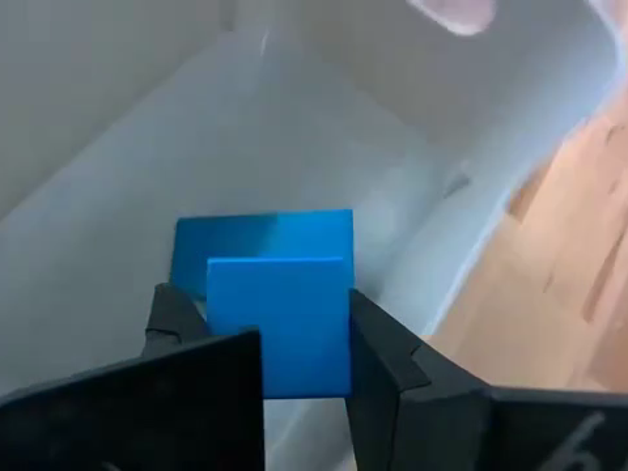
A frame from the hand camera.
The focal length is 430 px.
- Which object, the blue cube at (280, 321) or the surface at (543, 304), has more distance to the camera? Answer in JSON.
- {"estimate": "surface at (543, 304)"}
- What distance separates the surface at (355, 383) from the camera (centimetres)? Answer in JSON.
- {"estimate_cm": 8.4}
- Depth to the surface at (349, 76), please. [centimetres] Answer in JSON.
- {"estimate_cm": 18.7}
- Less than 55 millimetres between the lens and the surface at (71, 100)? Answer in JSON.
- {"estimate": false}
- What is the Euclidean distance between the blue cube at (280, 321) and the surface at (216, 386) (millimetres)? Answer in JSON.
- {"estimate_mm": 29}
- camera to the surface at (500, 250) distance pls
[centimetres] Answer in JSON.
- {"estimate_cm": 19.2}
